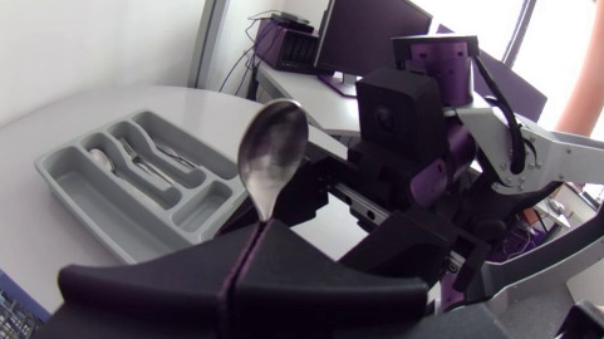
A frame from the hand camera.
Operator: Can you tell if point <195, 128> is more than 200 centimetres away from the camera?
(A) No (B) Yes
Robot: A
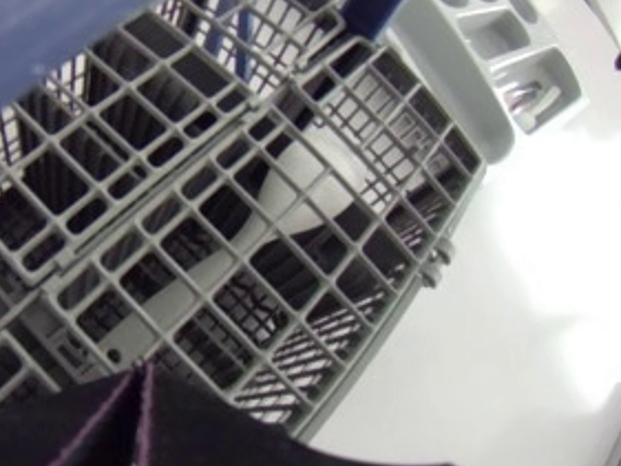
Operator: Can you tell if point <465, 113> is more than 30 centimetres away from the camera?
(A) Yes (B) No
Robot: A
